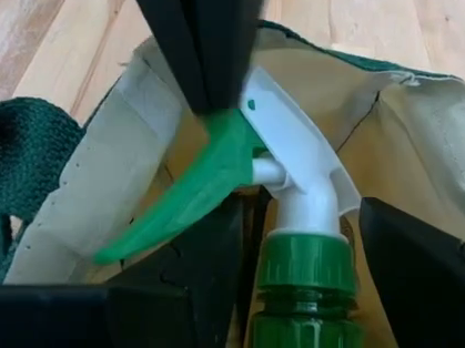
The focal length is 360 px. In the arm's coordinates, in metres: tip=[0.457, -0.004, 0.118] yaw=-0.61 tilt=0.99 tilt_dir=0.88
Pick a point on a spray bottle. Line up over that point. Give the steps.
Spray bottle: pixel (296, 238)
Going straight down, the gripper lands at: (300, 213)
Offset right in the image ≈ -0.001 m
Offset up in the image ≈ -0.007 m
Image right, in the arm's axes = (cos(yaw), sin(yaw)) = (cos(-0.61), sin(-0.61)) = (0.820, -0.573)
Image up, in the arm's axes = (-sin(yaw), cos(yaw)) = (0.573, 0.820)
Move = offset right · image right + offset up · image up = -0.001 · (0.820, -0.573) + (-0.007) · (0.573, 0.820) = (-0.005, -0.005) m
Target = tip + move = (0.457, -0.004) + (-0.005, -0.005) = (0.452, -0.009) m
Distance to move = √((-0.005)² + (-0.005)²) = 0.007 m
Lined up to begin with (within 0.02 m)? 0.007 < 0.02, so yes
